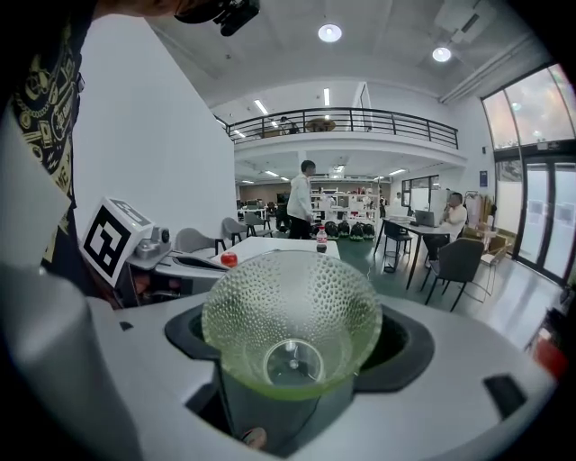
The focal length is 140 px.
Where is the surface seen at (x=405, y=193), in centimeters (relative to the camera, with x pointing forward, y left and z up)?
(477.0, -487.0, 148.8)

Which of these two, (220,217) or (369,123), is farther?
(369,123)

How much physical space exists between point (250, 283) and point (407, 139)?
440.1 cm

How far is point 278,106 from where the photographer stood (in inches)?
171.21

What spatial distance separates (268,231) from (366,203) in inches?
107.13

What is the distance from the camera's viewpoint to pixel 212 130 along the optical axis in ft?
4.801

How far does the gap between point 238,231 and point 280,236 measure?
6.265 ft

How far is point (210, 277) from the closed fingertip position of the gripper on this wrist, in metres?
0.092

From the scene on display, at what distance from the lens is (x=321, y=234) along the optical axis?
0.738 m

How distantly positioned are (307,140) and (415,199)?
4.831 meters

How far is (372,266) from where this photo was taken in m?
1.946

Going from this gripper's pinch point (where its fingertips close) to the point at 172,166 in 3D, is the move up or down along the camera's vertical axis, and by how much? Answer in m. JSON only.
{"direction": "up", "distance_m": 0.662}

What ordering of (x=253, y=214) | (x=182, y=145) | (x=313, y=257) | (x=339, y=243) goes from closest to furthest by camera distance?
(x=313, y=257) → (x=182, y=145) → (x=253, y=214) → (x=339, y=243)

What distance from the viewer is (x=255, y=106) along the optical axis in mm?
4273

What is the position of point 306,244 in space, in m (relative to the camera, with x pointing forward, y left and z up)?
(0.916, -0.096, -0.115)

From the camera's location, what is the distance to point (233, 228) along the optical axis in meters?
1.922

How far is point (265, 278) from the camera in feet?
0.288

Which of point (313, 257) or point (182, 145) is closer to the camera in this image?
point (313, 257)

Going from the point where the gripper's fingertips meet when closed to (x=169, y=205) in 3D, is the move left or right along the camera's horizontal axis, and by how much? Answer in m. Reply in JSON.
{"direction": "left", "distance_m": 1.189}

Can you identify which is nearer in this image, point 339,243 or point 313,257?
point 313,257

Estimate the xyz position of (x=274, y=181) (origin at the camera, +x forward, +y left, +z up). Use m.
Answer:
(6.218, 0.829, 2.193)

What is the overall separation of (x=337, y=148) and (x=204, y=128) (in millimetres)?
2945

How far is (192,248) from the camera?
1216 millimetres

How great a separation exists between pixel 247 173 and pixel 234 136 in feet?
5.290

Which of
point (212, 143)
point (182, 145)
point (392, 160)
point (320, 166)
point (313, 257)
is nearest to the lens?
point (313, 257)

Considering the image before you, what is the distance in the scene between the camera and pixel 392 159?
343.3 cm

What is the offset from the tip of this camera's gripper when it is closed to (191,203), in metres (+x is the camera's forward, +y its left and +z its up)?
(1.200, 1.128, 0.319)
